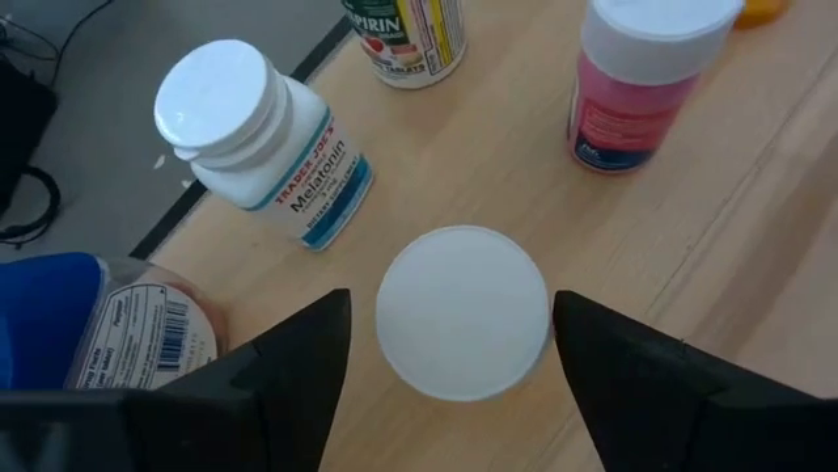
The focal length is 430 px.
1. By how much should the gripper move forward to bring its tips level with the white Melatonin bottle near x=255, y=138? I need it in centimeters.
3.4 cm.
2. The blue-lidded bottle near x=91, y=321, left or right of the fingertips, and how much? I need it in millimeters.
I'd say 110 mm to the left.
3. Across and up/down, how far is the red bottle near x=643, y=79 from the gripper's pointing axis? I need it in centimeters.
To line the gripper up with the red bottle near x=643, y=79 in its own frame, it should move 5.3 cm to the right and 5.7 cm up.
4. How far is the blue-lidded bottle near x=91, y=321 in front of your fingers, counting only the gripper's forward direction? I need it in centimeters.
1.4 cm or so.
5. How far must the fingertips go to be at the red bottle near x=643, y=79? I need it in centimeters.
Something like 8.4 cm.
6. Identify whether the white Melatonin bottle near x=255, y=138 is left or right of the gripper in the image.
Left!
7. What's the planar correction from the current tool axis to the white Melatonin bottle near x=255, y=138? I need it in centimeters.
The gripper should go 6.1 cm to the left and 4.0 cm up.
